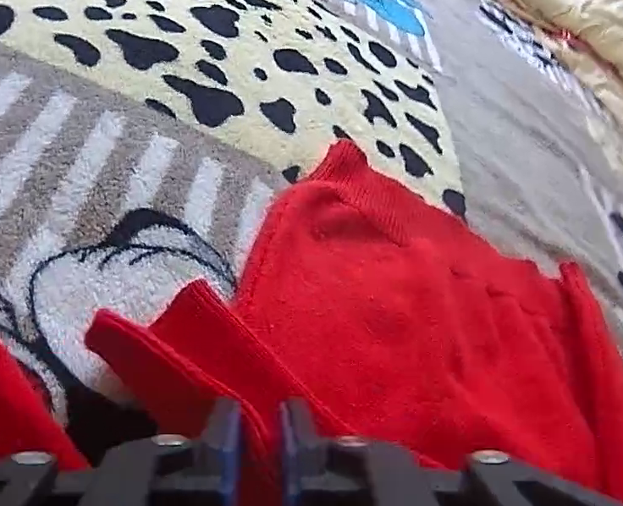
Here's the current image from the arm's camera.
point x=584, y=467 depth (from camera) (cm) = 25.3
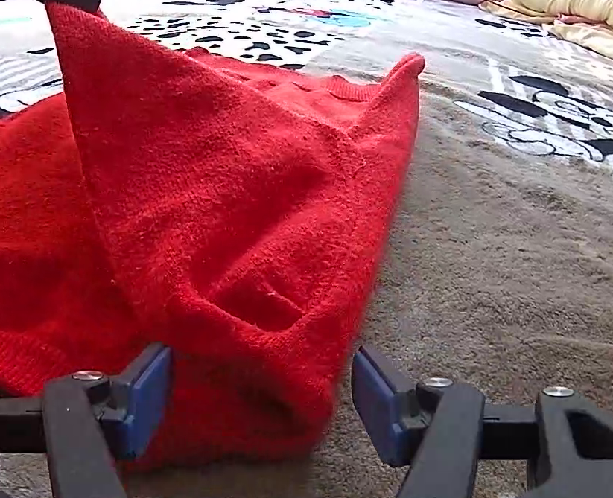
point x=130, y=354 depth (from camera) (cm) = 17.5
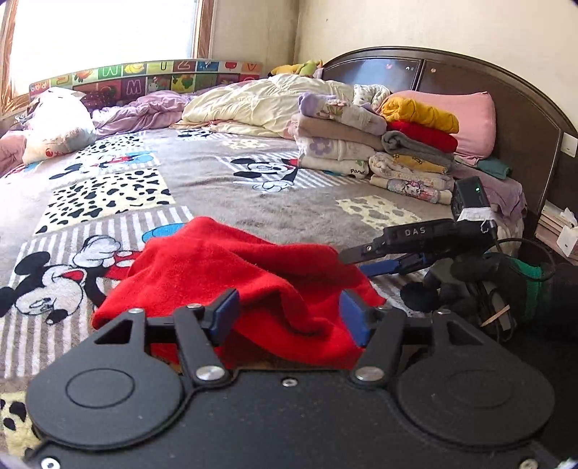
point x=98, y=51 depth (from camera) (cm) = 108.3
